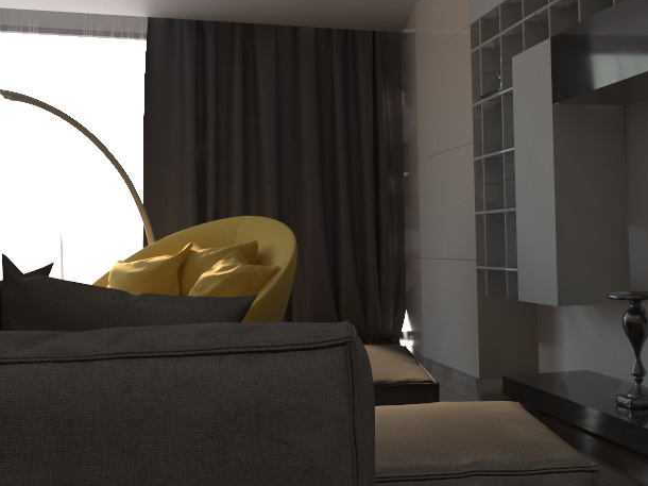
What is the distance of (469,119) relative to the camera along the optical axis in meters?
5.52

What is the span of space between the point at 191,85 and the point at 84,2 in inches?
38.5

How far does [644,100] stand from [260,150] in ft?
12.1

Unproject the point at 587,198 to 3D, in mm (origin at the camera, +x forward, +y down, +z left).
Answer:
(4382, -214, -1266)

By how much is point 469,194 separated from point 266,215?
221 cm

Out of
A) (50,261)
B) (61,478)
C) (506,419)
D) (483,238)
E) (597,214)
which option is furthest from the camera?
(50,261)

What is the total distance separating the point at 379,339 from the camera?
7.84 meters

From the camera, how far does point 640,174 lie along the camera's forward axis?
429cm

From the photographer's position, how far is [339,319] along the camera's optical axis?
7.68 meters

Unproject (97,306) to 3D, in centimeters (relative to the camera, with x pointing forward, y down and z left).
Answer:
(179, 12, 42)

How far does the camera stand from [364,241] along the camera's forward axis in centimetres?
759

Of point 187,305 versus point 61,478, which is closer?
point 61,478

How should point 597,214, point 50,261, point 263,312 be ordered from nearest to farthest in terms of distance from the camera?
1. point 597,214
2. point 263,312
3. point 50,261

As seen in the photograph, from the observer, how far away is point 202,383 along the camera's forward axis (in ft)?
4.86

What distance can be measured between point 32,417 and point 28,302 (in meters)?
0.37

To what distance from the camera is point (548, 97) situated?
439 centimetres

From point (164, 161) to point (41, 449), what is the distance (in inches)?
230

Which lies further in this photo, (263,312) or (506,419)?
(263,312)

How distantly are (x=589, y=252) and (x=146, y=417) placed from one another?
3.30 m

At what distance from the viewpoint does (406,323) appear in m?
7.75

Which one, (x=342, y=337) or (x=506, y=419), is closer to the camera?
(x=342, y=337)

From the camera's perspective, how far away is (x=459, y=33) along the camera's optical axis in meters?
5.66

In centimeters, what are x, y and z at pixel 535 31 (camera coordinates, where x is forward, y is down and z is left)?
(468, -108, -108)
